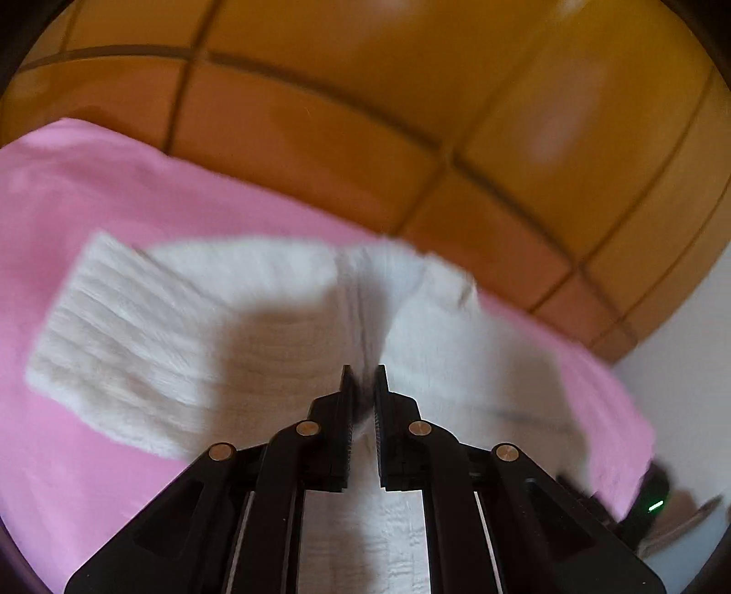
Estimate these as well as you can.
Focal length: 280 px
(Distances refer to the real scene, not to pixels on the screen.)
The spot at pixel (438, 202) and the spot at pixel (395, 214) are 67 mm apart.
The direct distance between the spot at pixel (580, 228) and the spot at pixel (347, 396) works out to 548 mm.
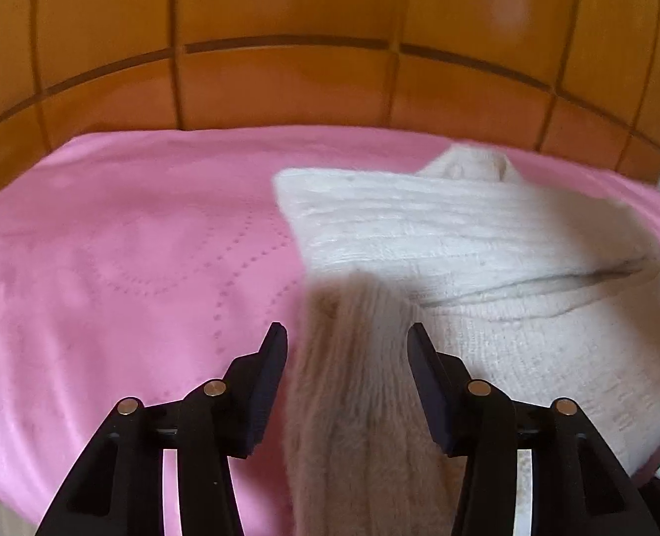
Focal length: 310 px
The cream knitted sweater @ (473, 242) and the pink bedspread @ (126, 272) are 248 mm apart.
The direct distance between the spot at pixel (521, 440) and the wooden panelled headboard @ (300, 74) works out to 530 mm.
